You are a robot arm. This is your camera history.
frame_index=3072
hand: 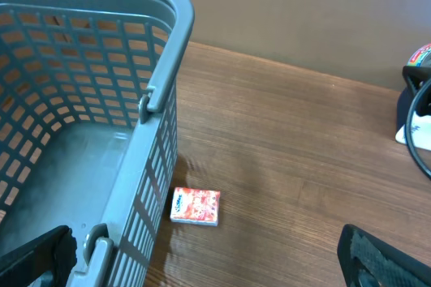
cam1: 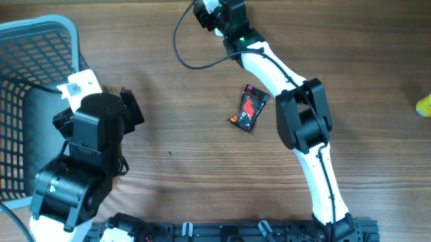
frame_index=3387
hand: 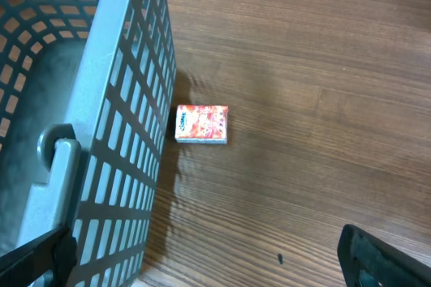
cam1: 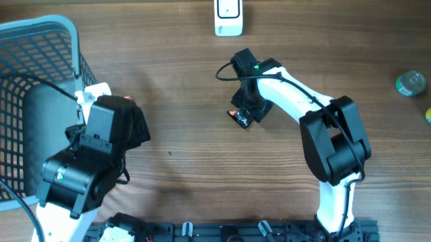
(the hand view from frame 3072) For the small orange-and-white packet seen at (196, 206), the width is 7 cm.
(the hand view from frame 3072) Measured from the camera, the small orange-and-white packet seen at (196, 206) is 41 cm away.
